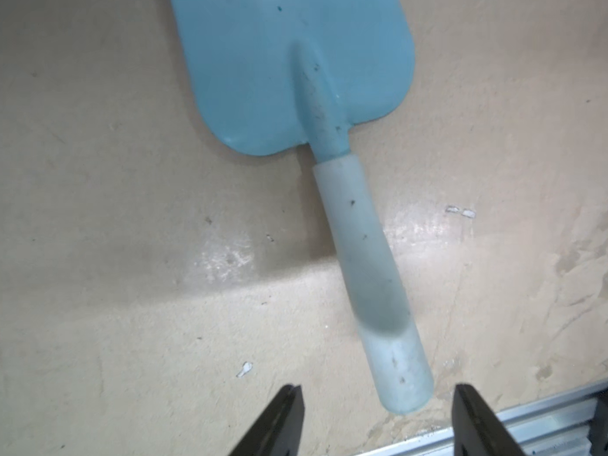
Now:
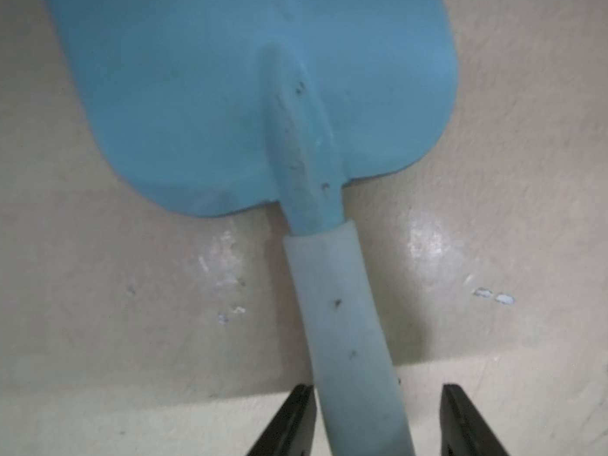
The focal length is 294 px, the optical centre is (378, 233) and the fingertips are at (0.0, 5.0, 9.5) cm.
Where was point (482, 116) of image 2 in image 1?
[435, 78]
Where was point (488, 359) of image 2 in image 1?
[462, 263]
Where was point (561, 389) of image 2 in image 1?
[522, 288]
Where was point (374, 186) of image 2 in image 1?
[368, 132]
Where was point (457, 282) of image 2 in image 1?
[432, 202]
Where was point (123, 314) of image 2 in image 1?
[202, 239]
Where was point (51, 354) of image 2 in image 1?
[153, 273]
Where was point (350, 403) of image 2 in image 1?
[366, 270]
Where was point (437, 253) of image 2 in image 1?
[416, 180]
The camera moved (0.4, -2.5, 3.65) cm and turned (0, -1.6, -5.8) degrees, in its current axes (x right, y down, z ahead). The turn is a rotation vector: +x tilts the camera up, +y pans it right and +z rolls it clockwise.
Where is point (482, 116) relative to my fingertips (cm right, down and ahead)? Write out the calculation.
In image 1: (435, 78)
Lens distortion: small, but non-square pixels can throw off triangulation
Estimated depth ≈ 7.6 cm
Right of the camera = (x − centre x) × depth ÷ focal length = (482 − 378) × 7.6 ÷ 294 = 2.7 cm
Down from the camera = (y − centre y) × depth ÷ focal length = (116 − 233) × 7.6 ÷ 294 = -3.0 cm
Offset = (right, down, depth) − fingertips = (2.7, -3.0, 7.6) − (0.0, 5.0, 9.5) = (2.7, -8.0, -1.9) cm
Would the fingertips close on that exact spot? no
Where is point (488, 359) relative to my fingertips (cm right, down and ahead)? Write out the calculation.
In image 1: (462, 263)
Lens distortion: small
Corrected for the turn = (462, 263) rotated by (0, 1.6, 5.8) degrees = (467, 272)
Parallax in y = 272 − 359 = -87 px
Pixels from centre = 272 − 233 = 39 px
Depth = (focal length × move down − pixels from centre × move ahead) ÷ parallax = (294 × (-2.5) − 39 × 3.65) ÷ (-87) = (-735 − 142.35) ÷ (-87) = -877.35 ÷ (-87) = 10.1 cm
Right of the camera ≈ 3.8 cm
Down from the camera ≈ 4.1 cm
Offset = (right, down, depth) − fingertips = (3.8, 4.1, 10.1) − (0.0, 5.0, 9.5) = (3.8, -0.9, 0.6) cm
Would the fingertips close on that exact spot? maybe
